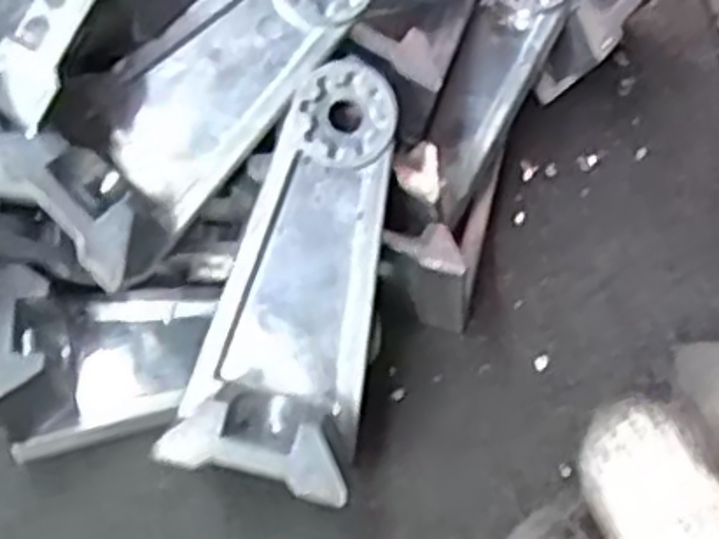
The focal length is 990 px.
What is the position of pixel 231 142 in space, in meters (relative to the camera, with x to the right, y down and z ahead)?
(-0.030, -0.030, 0.233)

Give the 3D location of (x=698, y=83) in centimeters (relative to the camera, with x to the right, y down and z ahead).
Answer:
(10.6, -5.8, 30.8)

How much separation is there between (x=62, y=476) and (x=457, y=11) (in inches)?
6.32

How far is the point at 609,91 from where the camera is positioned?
0.31m

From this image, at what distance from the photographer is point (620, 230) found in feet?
0.92

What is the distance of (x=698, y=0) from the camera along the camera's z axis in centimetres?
32.6

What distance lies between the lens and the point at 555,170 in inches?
11.44

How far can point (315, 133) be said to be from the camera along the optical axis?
0.23m

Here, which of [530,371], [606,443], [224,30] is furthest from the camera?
[530,371]

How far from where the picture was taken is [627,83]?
0.31m

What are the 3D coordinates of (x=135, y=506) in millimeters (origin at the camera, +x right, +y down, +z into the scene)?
(-55, 58, 242)

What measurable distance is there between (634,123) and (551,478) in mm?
118

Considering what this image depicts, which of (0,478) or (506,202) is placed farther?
(506,202)

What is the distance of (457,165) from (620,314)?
0.195 ft

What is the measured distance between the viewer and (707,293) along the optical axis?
0.27 meters

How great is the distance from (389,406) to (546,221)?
0.07 meters

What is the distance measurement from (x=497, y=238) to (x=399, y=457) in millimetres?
71

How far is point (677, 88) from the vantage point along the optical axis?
308mm

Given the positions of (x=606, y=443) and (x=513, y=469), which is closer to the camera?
(x=606, y=443)

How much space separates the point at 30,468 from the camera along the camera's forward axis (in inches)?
9.74

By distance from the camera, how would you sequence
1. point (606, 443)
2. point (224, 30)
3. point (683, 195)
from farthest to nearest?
point (683, 195)
point (224, 30)
point (606, 443)

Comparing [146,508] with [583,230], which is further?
[583,230]
